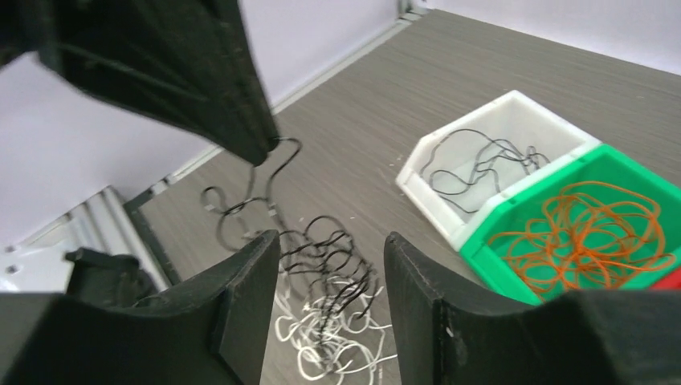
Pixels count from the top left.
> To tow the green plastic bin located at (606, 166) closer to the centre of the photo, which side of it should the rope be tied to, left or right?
left
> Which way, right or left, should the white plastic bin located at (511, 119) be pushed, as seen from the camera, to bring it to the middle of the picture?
left
